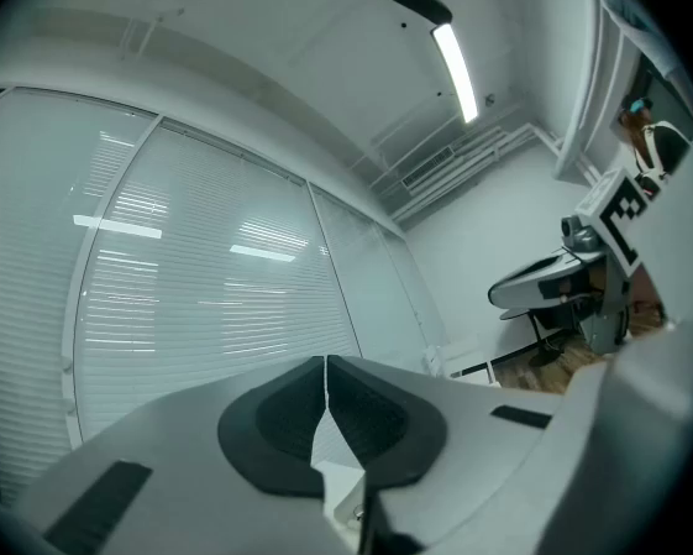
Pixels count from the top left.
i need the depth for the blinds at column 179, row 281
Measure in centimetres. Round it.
46
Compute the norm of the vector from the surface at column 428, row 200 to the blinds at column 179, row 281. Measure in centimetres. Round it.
335
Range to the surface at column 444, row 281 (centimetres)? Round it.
279
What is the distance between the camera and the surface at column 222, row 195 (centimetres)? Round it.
72
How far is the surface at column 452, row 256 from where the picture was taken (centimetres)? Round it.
279
